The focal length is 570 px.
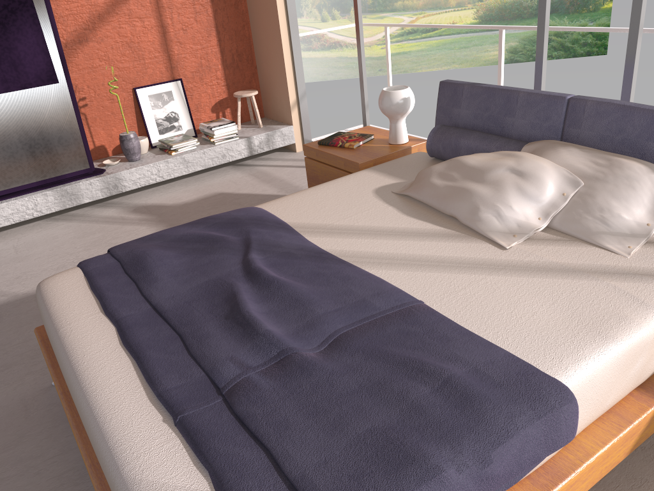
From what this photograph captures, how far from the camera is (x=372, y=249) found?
2.30 metres

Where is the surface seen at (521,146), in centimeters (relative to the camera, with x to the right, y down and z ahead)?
(94, -48, 274)

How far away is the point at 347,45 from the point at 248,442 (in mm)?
21397

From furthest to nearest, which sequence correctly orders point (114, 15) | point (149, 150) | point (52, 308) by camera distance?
point (149, 150), point (114, 15), point (52, 308)

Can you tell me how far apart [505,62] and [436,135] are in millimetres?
19844

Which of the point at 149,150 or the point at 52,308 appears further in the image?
the point at 149,150

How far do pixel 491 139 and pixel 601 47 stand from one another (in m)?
20.9

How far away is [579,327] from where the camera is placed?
1.70 m

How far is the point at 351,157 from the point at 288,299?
168 cm

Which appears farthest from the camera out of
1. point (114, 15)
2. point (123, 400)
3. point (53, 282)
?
point (114, 15)

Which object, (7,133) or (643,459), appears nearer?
(643,459)

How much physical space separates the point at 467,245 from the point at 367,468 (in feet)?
3.91

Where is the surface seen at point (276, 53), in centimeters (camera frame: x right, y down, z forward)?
(-47, -180, 530)

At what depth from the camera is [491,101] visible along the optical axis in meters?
2.98

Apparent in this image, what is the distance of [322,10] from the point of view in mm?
20771

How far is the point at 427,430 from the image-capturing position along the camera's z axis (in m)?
1.36

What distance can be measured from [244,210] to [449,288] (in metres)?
1.20

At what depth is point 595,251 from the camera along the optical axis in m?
2.09

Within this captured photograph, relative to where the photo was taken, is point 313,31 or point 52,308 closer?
point 52,308

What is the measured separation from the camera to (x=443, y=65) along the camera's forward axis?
21249 millimetres

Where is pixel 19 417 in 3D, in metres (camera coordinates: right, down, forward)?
(-1.34, 0.75, 2.47)

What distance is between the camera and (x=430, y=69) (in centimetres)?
2136

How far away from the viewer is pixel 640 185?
2178 mm
